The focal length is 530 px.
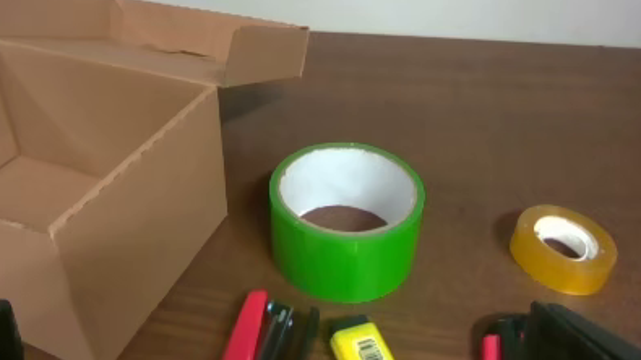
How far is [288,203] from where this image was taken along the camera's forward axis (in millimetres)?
326

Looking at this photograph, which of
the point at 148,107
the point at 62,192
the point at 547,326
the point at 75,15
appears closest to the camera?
the point at 547,326

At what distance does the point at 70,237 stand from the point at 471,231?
248mm

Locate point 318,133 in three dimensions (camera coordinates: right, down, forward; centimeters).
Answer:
(-0.2, -3.9, 44.1)

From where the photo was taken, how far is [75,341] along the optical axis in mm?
243

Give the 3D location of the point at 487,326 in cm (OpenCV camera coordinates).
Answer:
(8.9, 7.8, 29.9)

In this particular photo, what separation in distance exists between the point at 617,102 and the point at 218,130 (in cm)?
38.0

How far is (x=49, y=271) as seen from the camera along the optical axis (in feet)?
0.701

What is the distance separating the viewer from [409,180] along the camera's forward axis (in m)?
0.315

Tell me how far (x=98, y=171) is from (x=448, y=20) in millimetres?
415

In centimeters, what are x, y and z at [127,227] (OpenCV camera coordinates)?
(-9.2, 2.3, 24.7)

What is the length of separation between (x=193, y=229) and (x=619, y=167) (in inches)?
12.67

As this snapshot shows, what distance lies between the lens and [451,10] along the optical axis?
0.587 meters

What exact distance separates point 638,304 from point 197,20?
1.215 ft

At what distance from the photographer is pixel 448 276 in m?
0.326

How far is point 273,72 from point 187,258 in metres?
0.139

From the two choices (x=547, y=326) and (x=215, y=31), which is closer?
(x=547, y=326)

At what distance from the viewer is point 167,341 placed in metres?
0.281

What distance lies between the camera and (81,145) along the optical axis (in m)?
0.367

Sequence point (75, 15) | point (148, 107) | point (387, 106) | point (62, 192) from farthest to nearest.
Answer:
point (387, 106), point (75, 15), point (62, 192), point (148, 107)

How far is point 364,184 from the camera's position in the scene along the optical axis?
352mm

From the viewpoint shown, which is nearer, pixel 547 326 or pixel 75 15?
pixel 547 326

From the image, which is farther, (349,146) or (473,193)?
(473,193)
